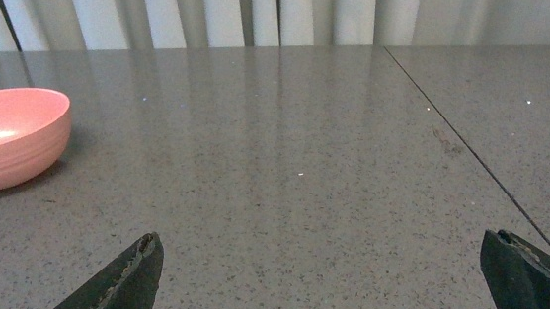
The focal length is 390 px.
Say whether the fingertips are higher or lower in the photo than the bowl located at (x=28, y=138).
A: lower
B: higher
A
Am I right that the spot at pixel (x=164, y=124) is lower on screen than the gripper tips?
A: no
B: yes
A
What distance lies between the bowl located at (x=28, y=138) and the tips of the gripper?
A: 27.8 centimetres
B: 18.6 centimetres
A
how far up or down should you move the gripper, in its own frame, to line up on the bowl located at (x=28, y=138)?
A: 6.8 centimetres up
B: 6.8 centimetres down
B
